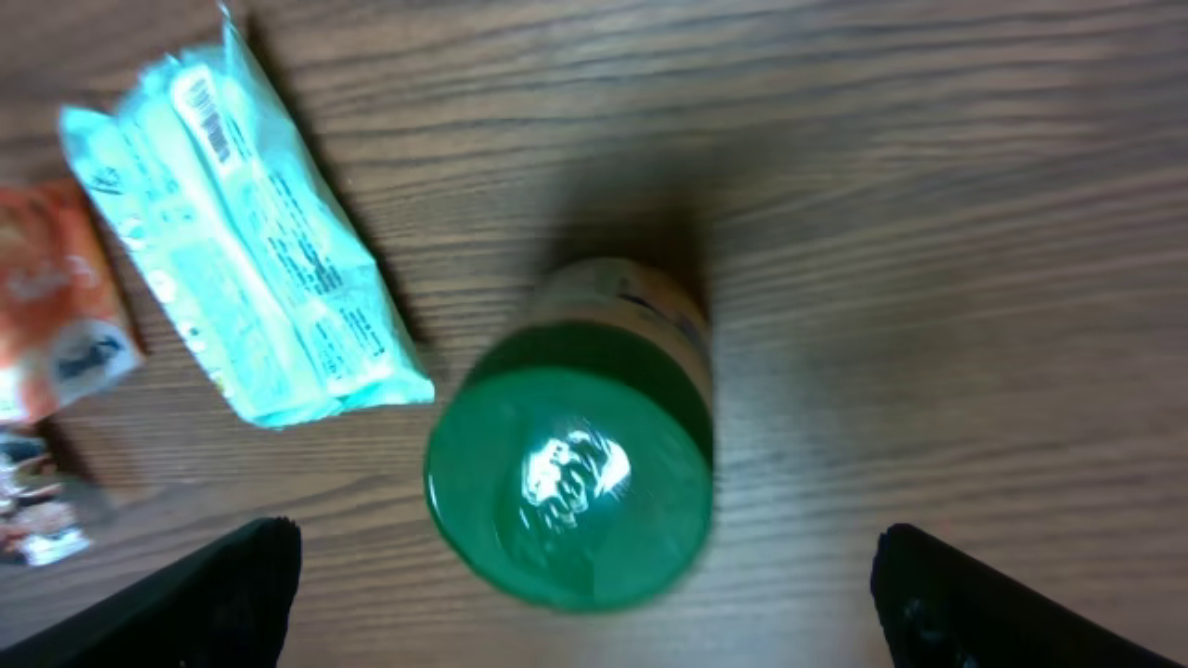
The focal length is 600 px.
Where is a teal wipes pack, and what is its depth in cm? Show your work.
Location: (192, 166)
Endpoints: (141, 76), (338, 410)
Size in pixels = √((338 - 141)² + (410 - 76)²) = 388 px
Physical size ≈ 12.2 cm
Distance = focal length · physical size / size in pixels = 600 · 12.2 / 388 = 18.9 cm
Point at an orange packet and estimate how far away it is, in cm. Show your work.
Location: (67, 342)
Endpoints: (71, 180), (71, 401)
Size in pixels = 401 - 180 = 221 px
Physical size ≈ 7.9 cm
Distance = focal length · physical size / size in pixels = 600 · 7.9 / 221 = 21.4 cm
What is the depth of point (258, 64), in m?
0.181
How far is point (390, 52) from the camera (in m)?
0.181
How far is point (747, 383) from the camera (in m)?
0.203
